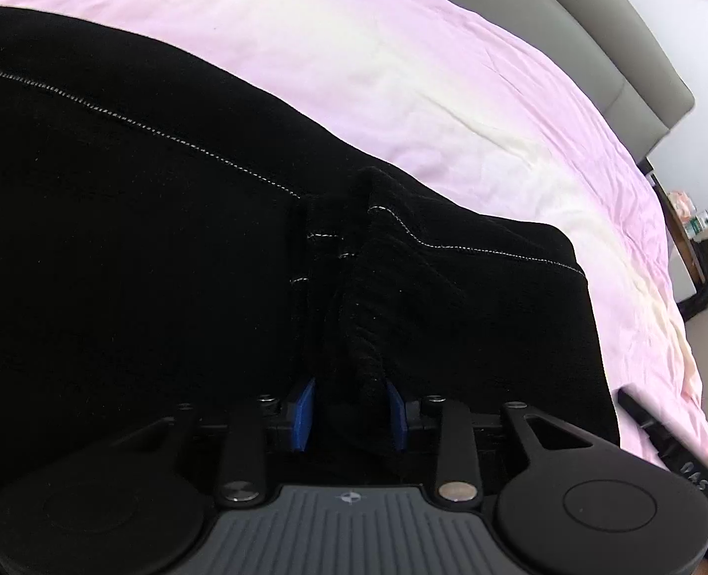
The depth of pixel (587, 462) is 2.4 inches.
The Euclidean distance from pixel (255, 474) to pixel (393, 561) measures 1.3 inches.
As the crow flies, pixel (617, 77) to pixel (587, 462) is 51.3 inches.
